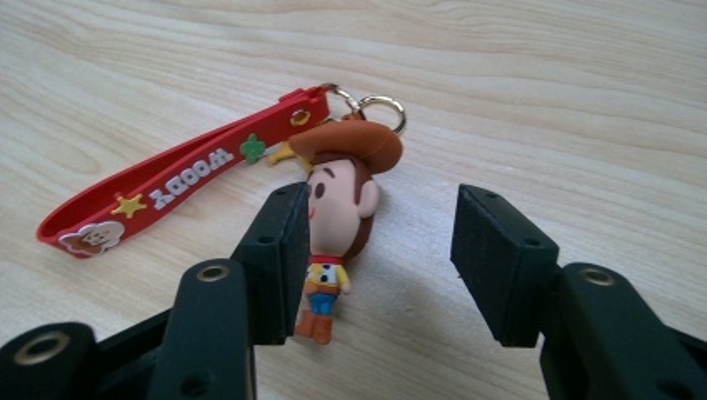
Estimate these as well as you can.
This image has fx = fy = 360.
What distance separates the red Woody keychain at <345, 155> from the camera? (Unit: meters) 0.118 metres.
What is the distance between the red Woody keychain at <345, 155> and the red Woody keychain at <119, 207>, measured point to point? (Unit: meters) 0.078 metres.
